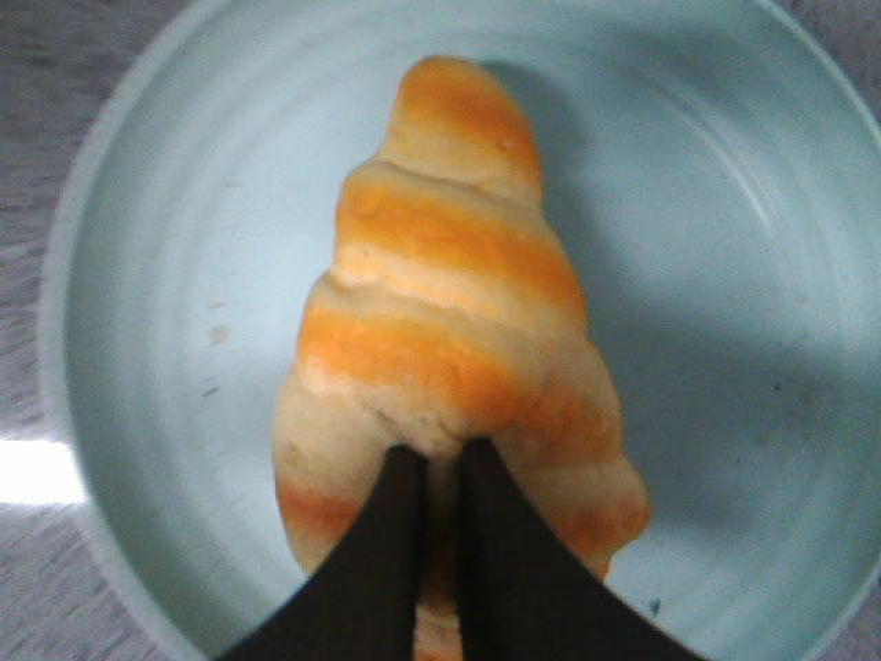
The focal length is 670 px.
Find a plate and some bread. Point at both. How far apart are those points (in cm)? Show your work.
Plate: at (710, 152), depth ≈ 17.5 cm
Bread: at (445, 327), depth ≈ 11.0 cm
Gap across the image ≈ 8.2 cm
Depth gap = 17.5 - 11.0 = 6.5 cm
Total distance = √(gap across the image² + depth gap²) = √(8.2² + 6.5²) = 10.5 cm
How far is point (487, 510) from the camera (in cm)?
9.1
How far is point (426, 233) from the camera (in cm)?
11.4
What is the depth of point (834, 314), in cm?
17.4
